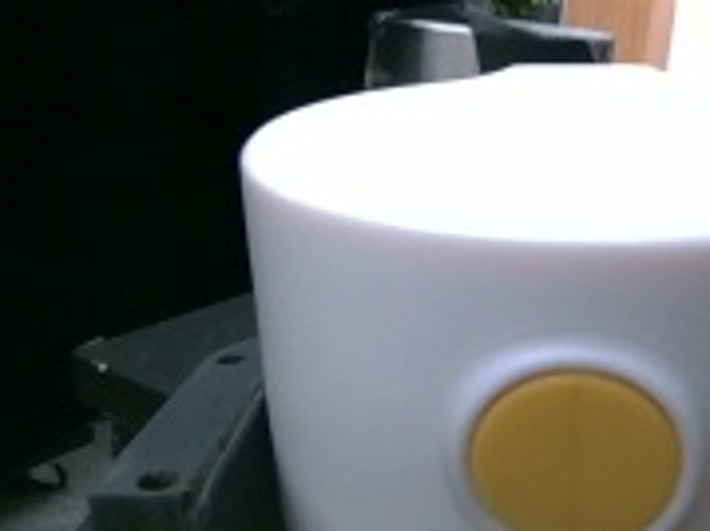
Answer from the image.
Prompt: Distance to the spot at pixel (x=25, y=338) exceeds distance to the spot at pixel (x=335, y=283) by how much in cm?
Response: I'd say 143 cm.

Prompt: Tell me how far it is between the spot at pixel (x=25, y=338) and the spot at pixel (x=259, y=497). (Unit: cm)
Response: They're about 151 cm apart.

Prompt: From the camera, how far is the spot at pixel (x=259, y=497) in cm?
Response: Roughly 8 cm from the viewpoint.

